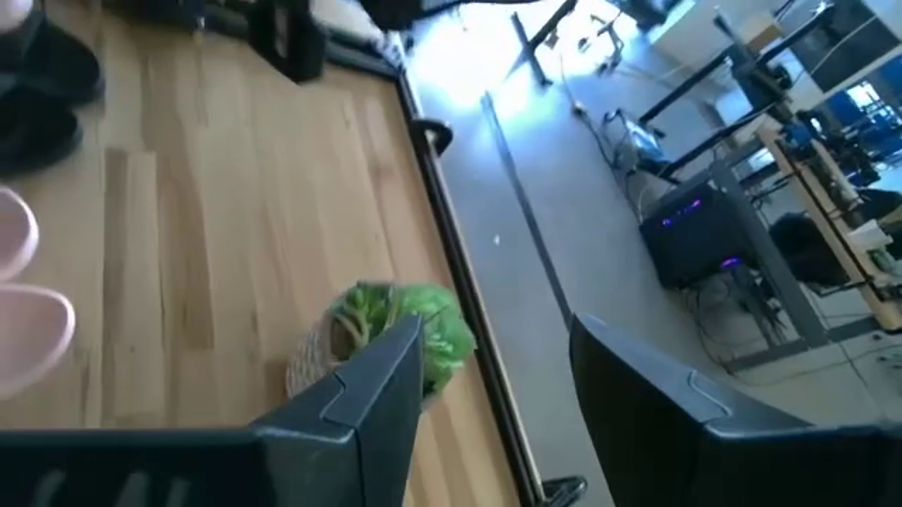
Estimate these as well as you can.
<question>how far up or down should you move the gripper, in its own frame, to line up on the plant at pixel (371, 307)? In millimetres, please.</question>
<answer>Down 131 millimetres</answer>
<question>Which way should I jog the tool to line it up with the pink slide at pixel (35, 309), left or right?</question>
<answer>Left</answer>
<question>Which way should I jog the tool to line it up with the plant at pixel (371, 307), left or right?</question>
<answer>Left</answer>
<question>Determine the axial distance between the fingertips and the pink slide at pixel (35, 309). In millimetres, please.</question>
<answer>228 millimetres</answer>
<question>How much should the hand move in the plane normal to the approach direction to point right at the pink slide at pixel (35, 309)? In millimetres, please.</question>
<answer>Left 353 millimetres / down 113 millimetres</answer>
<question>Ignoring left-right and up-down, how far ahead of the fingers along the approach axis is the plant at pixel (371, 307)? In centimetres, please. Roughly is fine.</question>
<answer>27 centimetres</answer>
